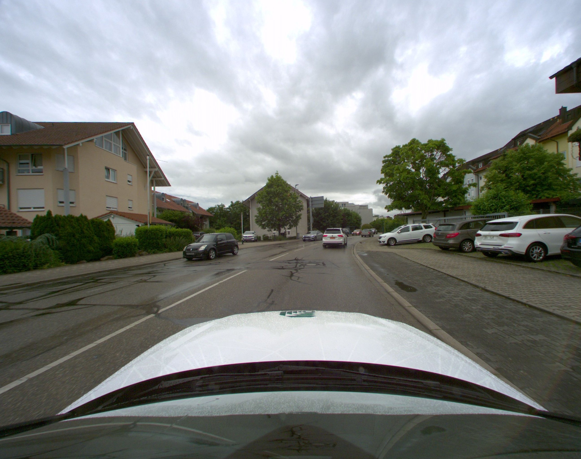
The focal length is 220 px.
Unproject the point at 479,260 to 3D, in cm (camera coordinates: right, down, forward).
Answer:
(715, 121, 840)

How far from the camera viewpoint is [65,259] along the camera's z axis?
11164 millimetres

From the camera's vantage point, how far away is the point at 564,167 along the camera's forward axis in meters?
25.6

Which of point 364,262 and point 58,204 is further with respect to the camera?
point 58,204

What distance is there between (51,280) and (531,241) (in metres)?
16.6

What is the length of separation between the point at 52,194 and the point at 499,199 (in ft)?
106

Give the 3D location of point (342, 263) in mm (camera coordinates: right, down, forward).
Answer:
(2144, 1559, 9640)

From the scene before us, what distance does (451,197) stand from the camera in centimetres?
2147

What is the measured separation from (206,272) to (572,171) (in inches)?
1844

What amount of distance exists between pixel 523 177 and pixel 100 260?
43.3m

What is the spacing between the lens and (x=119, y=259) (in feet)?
40.1

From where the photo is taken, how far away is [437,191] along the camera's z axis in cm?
2169

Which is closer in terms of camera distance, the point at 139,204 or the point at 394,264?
the point at 394,264

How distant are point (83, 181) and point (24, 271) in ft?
42.2

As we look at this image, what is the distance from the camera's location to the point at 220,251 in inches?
515

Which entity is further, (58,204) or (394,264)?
(58,204)

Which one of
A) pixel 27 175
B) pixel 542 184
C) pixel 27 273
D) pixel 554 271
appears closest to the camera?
pixel 554 271

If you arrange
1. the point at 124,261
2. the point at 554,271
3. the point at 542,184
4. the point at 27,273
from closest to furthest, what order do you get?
the point at 554,271
the point at 27,273
the point at 124,261
the point at 542,184

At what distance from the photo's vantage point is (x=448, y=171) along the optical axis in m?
22.4

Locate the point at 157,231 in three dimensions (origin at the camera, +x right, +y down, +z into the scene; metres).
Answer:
(-9.89, 0.25, 15.72)

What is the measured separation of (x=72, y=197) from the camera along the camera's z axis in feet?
58.4

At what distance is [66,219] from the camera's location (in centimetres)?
1143

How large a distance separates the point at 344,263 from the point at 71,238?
14116mm
